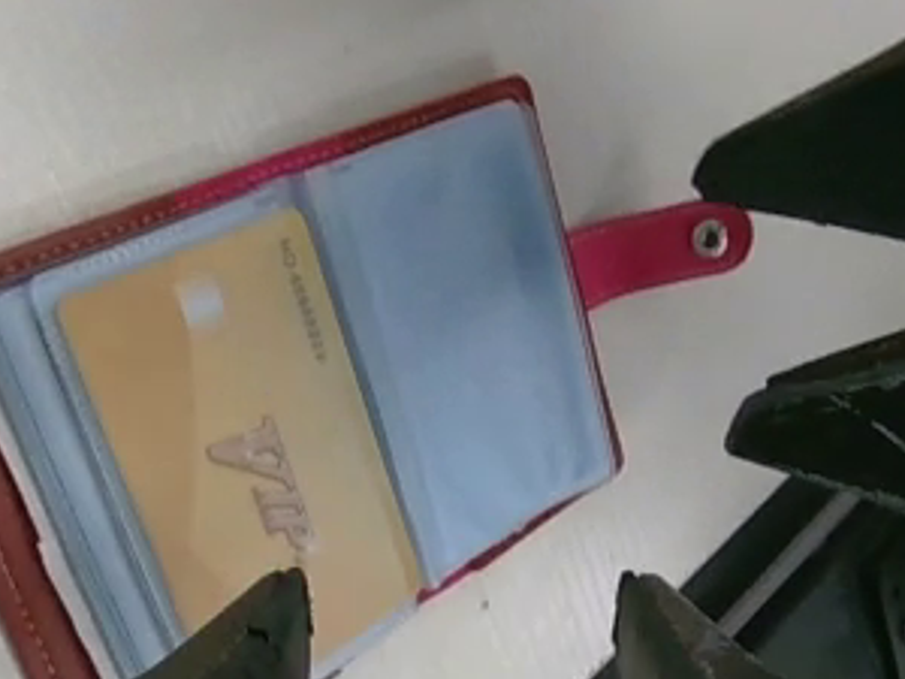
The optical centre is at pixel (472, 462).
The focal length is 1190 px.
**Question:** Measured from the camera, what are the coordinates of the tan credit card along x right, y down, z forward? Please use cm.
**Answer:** (-4.7, -1.8, 21.5)

